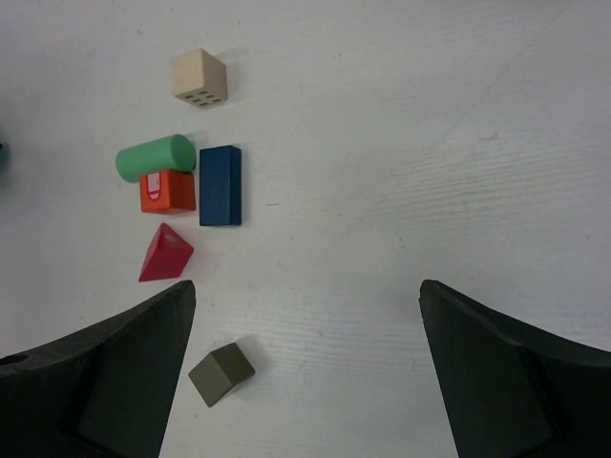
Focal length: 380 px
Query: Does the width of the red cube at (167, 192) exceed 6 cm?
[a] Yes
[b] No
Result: b
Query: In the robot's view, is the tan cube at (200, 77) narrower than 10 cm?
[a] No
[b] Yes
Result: b
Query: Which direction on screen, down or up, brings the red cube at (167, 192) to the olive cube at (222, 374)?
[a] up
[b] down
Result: b
